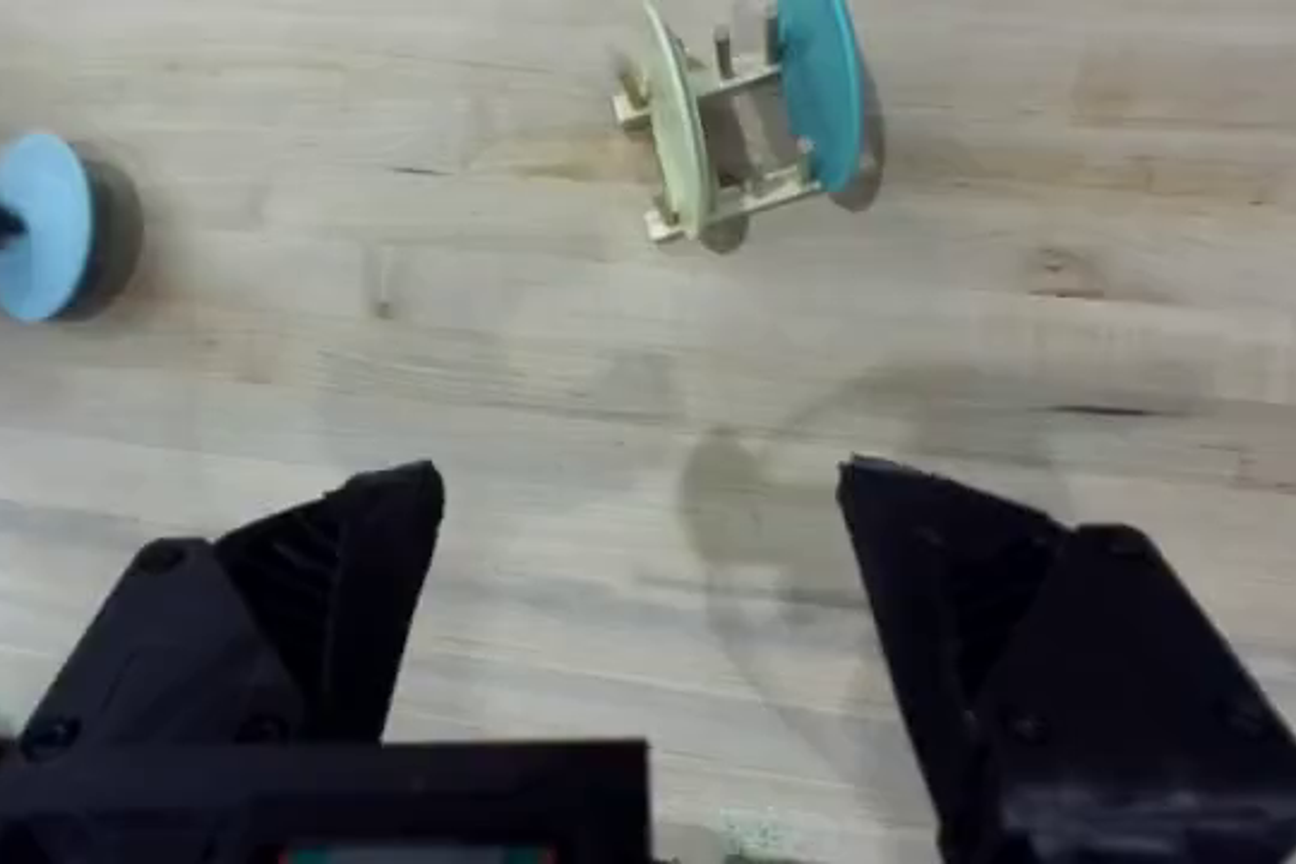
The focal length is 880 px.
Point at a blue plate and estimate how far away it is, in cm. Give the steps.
Position in the image: (39, 183)
Edges: (31, 321), (48, 134)
Size in pixels = √((48 - 31)² + (321 - 134)²) = 188 px
Real size ≈ 11.5 cm
Depth = focal length · real size / size in pixels = 880 · 11.5 / 188 = 53.8 cm
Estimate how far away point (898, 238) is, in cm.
47.7
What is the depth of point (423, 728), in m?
0.519
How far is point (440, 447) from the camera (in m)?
0.517
